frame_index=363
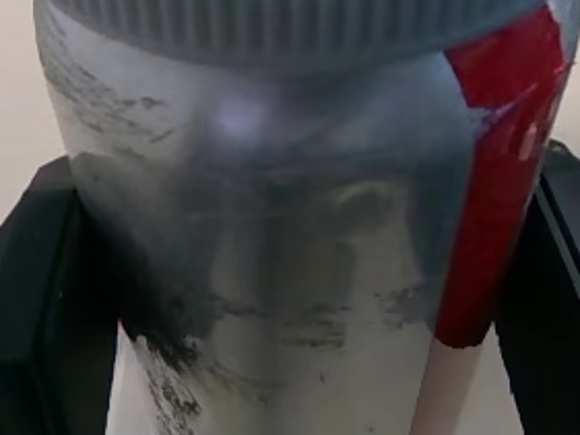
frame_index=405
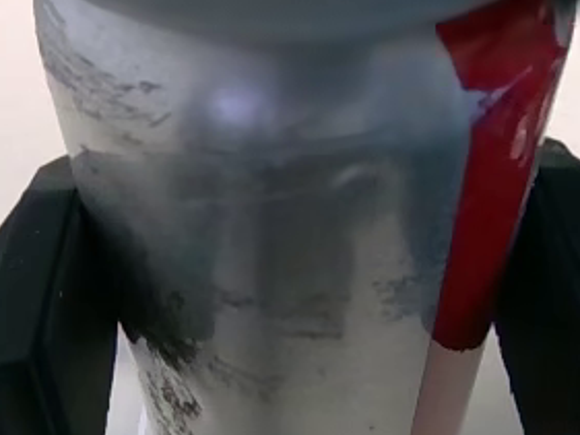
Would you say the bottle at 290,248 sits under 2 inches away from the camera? nope
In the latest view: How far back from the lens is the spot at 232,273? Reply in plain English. The spot at 232,273 is at a depth of 3.7 inches.
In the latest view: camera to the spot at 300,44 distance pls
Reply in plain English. The camera is separated from the spot at 300,44 by 2.8 inches.
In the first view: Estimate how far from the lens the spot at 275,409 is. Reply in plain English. As far as I can tell, the spot at 275,409 is 4.4 inches from the camera.
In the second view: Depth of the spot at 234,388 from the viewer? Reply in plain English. The spot at 234,388 appears at a camera distance of 4.3 inches.
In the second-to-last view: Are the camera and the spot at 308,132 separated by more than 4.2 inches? nope
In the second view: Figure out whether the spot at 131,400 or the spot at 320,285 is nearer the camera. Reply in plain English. The spot at 320,285 and the spot at 131,400 differ in depth, and the closer of them is the spot at 320,285.
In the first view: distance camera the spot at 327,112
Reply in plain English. The spot at 327,112 is at a depth of 3.0 inches.
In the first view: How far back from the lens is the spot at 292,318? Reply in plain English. The range from the camera to the spot at 292,318 is 3.8 inches.
